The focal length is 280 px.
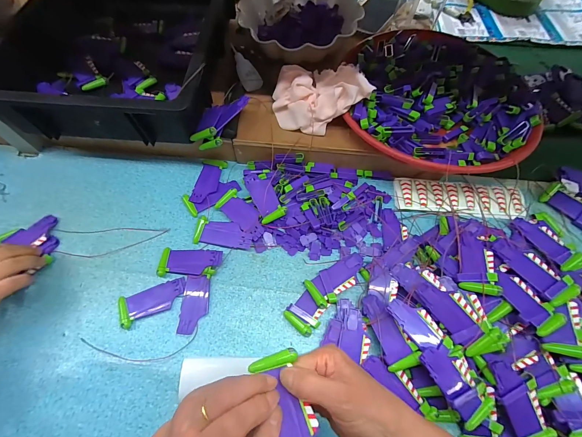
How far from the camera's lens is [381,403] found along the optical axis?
0.740ft

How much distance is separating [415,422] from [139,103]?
1.441ft

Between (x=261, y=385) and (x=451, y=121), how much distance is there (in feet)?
1.47

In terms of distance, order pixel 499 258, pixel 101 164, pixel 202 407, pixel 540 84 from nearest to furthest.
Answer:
pixel 202 407, pixel 499 258, pixel 101 164, pixel 540 84

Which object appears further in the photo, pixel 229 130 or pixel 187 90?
pixel 229 130

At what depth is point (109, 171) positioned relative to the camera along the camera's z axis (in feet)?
1.55

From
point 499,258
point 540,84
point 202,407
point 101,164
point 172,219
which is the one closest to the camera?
point 202,407

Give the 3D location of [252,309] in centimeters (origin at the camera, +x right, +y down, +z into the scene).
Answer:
(-5.4, 12.4, 38.3)

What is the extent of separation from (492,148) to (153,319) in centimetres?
54.8

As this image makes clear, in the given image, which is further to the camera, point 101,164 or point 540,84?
point 540,84

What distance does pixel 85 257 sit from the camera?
0.40 m

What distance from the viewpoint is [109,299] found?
38.5 cm

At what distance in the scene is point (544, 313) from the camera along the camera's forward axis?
327 mm

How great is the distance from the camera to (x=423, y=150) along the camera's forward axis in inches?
16.14

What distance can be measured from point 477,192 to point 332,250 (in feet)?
0.85

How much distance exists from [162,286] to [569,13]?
3.752 ft

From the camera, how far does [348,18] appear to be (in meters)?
0.52

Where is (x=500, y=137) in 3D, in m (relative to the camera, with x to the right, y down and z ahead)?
(0.318, -0.125, 0.429)

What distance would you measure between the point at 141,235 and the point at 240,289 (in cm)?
17.7

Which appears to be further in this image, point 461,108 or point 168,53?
point 168,53

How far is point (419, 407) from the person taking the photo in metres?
0.32

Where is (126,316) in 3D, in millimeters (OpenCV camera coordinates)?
(-219, 129, 367)

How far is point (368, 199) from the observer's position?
452 mm
